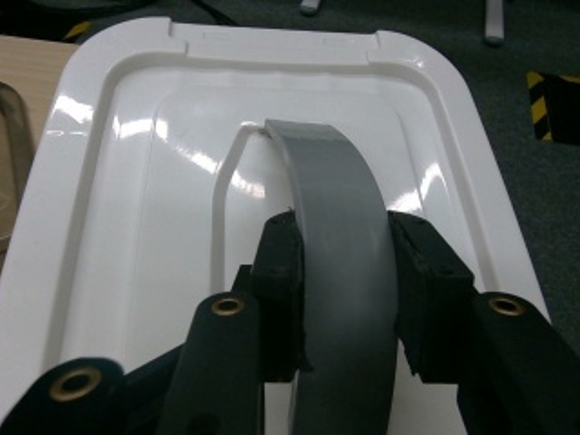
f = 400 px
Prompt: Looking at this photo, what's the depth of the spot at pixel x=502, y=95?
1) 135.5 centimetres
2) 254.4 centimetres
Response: 1)

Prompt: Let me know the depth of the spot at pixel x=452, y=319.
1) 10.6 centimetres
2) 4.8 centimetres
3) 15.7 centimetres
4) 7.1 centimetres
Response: 4)

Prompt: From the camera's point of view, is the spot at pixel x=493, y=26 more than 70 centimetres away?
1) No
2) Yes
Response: 2)

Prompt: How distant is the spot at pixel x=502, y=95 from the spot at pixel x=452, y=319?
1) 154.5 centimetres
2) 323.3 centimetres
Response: 1)

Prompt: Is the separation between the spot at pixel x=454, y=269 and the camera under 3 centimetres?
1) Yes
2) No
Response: 2)

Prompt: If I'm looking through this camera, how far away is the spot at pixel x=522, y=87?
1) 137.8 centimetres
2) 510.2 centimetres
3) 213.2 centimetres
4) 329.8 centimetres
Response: 1)

